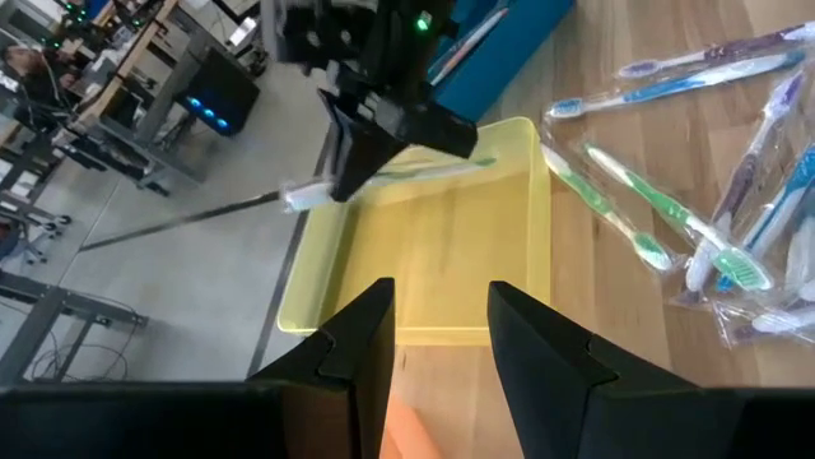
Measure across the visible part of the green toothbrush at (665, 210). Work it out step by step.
True size ≈ 17.8 cm
Opposite edges: (587, 152), (768, 288)
Size in pixels = sqrt((768 - 587)^2 + (288 - 152)^2) = 226 px
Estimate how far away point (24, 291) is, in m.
2.767
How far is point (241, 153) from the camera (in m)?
3.270
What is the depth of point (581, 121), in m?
0.409
